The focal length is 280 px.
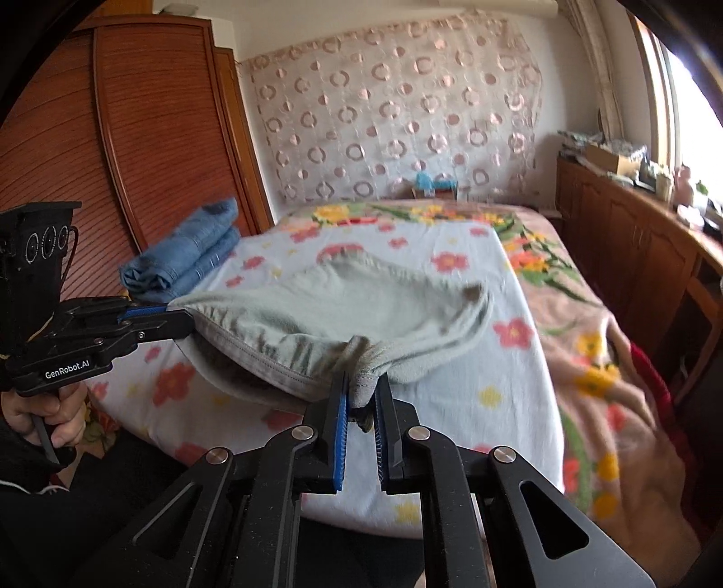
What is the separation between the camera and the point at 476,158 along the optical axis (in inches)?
68.90

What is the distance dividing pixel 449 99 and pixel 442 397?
220.8 cm

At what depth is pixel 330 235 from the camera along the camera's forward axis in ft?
1.705

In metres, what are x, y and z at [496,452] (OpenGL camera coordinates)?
(0.043, -0.037, -0.069)

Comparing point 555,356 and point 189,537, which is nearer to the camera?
point 189,537

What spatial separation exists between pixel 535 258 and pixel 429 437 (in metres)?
0.999

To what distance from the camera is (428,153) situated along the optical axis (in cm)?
185.4

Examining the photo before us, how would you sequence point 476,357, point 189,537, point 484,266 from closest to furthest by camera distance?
point 189,537, point 476,357, point 484,266

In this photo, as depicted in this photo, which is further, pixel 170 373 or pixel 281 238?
pixel 281 238

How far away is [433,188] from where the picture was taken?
1889 mm

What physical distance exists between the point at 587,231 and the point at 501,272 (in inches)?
64.83

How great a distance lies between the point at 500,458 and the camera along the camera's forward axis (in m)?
0.067

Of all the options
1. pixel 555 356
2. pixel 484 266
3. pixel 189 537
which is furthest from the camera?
pixel 555 356

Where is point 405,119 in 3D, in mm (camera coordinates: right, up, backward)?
(427, 1480, -1734)

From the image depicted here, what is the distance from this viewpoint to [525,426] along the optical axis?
0.576ft

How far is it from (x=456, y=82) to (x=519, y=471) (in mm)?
2321

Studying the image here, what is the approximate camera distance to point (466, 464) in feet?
0.230

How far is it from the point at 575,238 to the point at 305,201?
85.44 inches

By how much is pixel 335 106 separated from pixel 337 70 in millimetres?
312

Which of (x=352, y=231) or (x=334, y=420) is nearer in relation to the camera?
(x=334, y=420)

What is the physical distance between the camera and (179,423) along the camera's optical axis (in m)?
0.259

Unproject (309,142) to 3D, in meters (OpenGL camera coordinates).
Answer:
(-0.304, 1.458, -2.043)

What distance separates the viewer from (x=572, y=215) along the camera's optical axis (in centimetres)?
142.9
